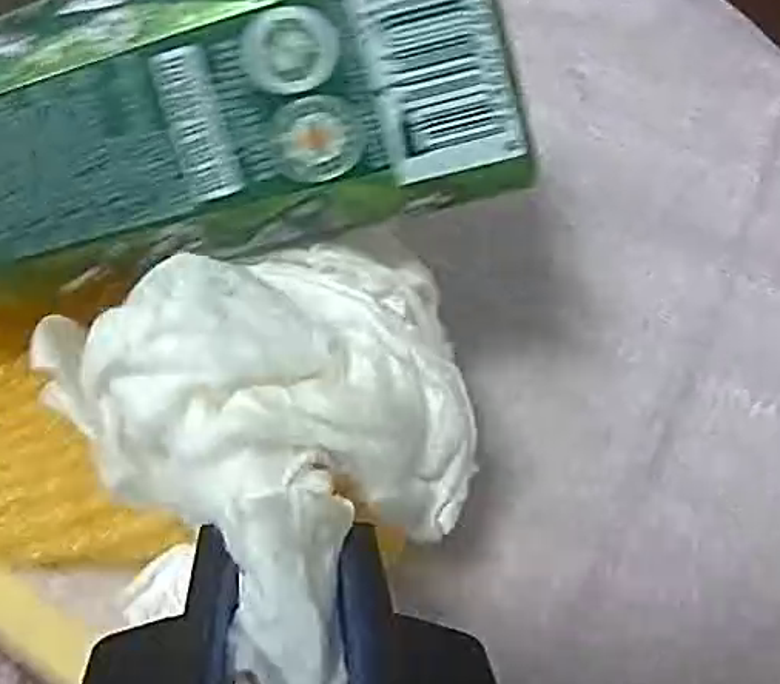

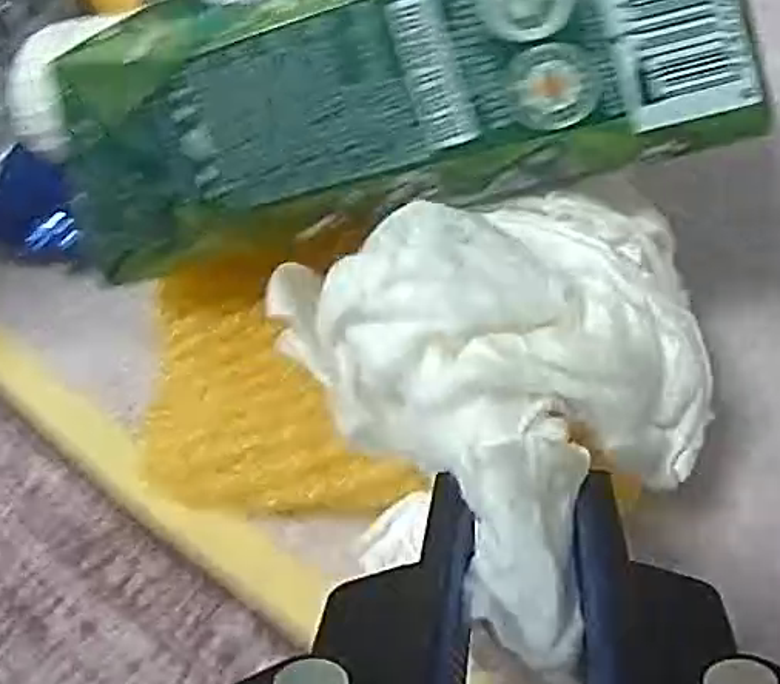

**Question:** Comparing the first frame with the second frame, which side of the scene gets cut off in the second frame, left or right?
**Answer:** Right

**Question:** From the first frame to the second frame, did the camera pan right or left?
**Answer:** Left

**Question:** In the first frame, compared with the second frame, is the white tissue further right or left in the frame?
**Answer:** Left

